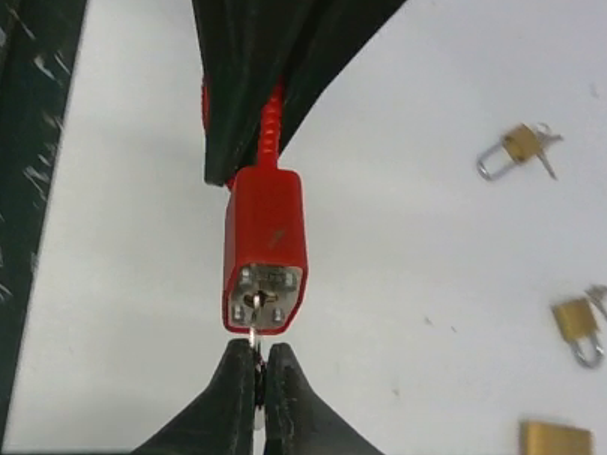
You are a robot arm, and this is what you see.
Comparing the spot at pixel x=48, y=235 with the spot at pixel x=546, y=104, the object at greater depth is the spot at pixel x=546, y=104.
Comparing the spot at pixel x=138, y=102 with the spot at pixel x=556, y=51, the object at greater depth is the spot at pixel x=556, y=51.
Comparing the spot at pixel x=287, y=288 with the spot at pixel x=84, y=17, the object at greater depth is the spot at pixel x=84, y=17.
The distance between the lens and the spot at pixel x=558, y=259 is 51.6 centimetres.
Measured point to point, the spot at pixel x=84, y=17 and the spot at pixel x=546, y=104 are 42.6 centimetres apart.
